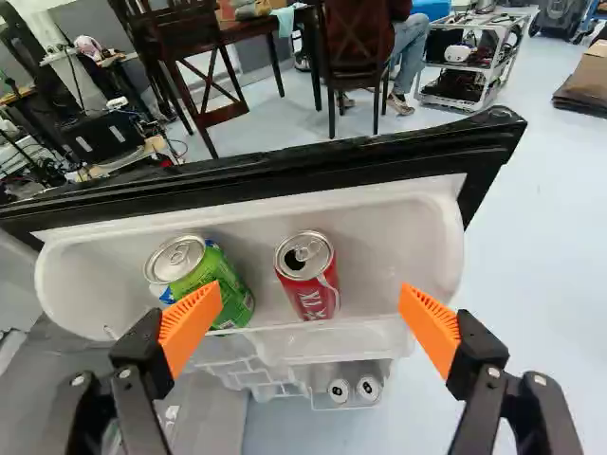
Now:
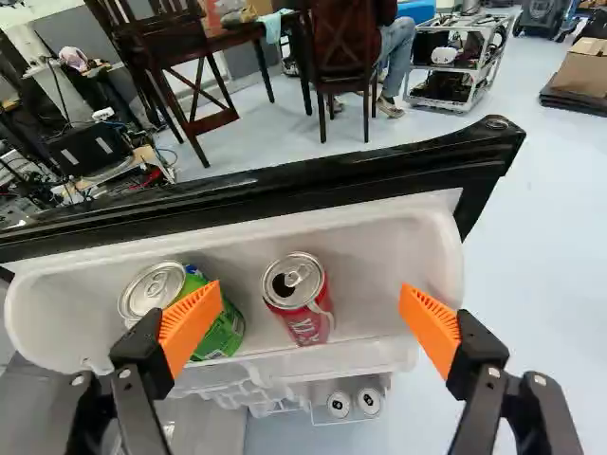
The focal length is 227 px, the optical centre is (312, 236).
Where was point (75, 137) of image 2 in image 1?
[89, 125]
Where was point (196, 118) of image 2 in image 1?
[207, 109]
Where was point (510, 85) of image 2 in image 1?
[524, 86]
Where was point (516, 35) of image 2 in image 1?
[532, 35]
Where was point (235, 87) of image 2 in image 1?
[246, 81]
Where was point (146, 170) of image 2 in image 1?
[157, 159]
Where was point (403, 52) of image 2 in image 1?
[416, 49]
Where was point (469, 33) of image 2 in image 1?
[484, 32]
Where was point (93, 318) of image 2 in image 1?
[115, 288]
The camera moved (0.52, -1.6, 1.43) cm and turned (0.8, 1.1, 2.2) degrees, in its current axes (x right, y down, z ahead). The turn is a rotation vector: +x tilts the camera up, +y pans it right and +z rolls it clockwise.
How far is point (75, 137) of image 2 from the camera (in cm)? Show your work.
Same point in image 1: (89, 125)
Lens distortion: too large to triangulate
Depth ≈ 107.0 cm
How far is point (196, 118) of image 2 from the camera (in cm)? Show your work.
Same point in image 1: (207, 109)
Lens distortion: small
Corrected for the turn = (207, 109) rotated by (-0.8, -1.1, -2.2) degrees = (198, 116)
Disparity in x = 198 − 196 = 2 px, too small to triangulate
Depth ≈ 263.4 cm
